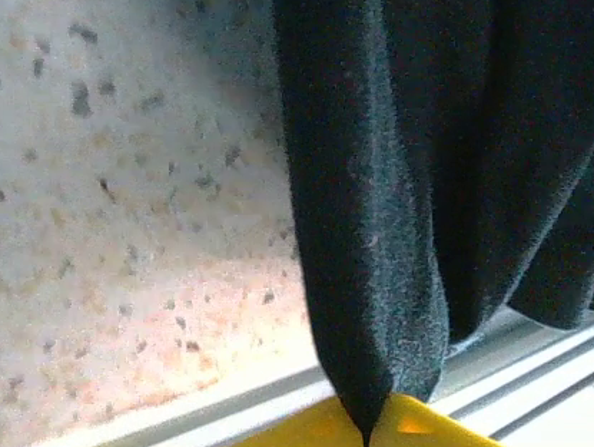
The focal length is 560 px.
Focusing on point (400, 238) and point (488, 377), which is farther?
point (488, 377)

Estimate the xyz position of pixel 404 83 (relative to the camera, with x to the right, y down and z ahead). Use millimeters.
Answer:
(23, -30, 119)

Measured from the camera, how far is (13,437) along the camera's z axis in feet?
0.366

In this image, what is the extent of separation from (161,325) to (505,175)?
8.7 cm

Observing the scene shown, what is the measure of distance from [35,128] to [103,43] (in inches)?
0.67

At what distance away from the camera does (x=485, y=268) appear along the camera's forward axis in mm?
139

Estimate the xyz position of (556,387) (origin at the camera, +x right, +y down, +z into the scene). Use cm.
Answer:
(12.9, 8.2, 26.4)

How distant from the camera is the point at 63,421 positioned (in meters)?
0.116

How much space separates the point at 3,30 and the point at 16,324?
49 millimetres

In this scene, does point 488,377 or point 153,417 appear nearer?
point 153,417

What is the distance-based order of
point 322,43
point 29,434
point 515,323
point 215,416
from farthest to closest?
1. point 515,323
2. point 215,416
3. point 29,434
4. point 322,43

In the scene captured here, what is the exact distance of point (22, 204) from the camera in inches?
3.74

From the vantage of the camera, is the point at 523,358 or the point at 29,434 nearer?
the point at 29,434

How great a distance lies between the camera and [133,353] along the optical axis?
0.389ft

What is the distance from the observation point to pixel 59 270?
0.103m

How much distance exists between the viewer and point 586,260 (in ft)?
0.537

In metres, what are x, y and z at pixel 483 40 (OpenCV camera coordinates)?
(0.044, -0.043, 0.126)

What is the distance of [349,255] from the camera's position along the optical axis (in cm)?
8.9

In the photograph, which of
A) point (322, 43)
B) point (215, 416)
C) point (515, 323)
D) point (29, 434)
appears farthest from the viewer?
point (515, 323)

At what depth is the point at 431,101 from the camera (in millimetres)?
125
